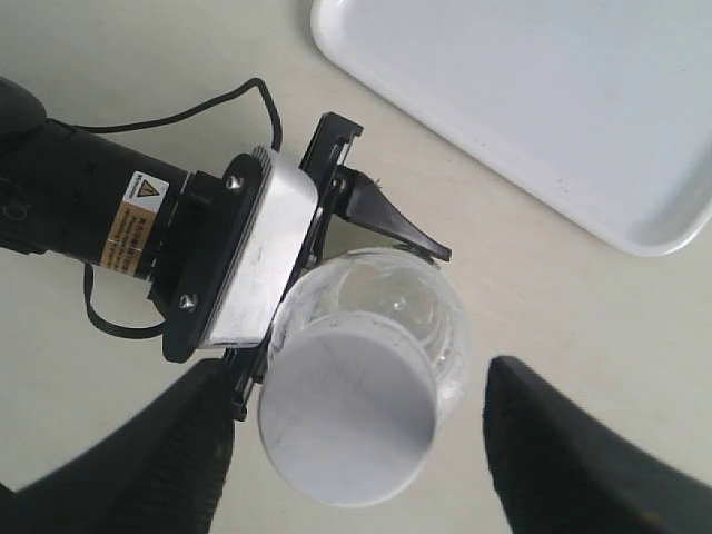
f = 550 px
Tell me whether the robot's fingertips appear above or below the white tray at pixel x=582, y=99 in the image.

below

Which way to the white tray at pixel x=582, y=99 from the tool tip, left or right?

right

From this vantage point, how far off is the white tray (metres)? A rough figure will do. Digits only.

0.33

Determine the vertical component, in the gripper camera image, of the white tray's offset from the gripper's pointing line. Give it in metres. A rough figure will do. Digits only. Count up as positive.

0.04

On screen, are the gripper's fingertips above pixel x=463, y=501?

yes

